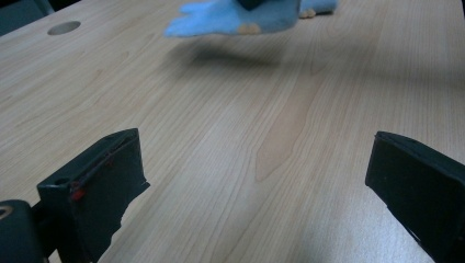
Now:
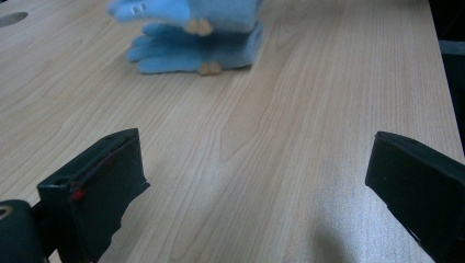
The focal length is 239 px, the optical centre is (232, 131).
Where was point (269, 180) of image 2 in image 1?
[300, 203]
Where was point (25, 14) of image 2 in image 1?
[78, 23]
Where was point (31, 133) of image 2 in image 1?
[86, 137]
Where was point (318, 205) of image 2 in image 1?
[346, 233]
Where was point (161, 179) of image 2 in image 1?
[201, 192]
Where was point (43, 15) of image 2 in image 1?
[94, 25]
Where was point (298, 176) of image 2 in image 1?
[328, 203]
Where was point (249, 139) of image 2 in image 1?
[282, 162]
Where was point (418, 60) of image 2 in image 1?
[453, 97]
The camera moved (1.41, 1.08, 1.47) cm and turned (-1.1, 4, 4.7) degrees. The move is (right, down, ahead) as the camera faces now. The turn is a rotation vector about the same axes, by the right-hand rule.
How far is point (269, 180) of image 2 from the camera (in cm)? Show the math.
Same point in image 1: (300, 203)
Lens distortion: small
Without the rotation = (300, 203) rotated by (1.1, -4, -4.7) degrees = (287, 192)
Shift in x = 287 - 269 = 18 px
Pixels from centre = 287 - 232 = 55 px
Depth = (focal length × move right - pixels from centre × move ahead) / shift = (239 × 1.41 - 55 × 1.47) / 18 = (336.99 - 80.85) / 18 = 256.14 / 18 = 14.2 cm
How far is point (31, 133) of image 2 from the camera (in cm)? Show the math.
Same point in image 1: (86, 137)
Lens distortion: small
Without the rotation = (86, 137) rotated by (1.1, -4, -4.7) degrees = (63, 146)
Shift in x = 63 - 31 = 32 px
Pixels from centre = 63 - 232 = -169 px
Depth = (focal length × move right - pixels from centre × move ahead) / shift = (239 × 1.41 - (-169) × 1.47) / 32 = (336.99 - (-248.43)) / 32 = 585.42 / 32 = 18.3 cm
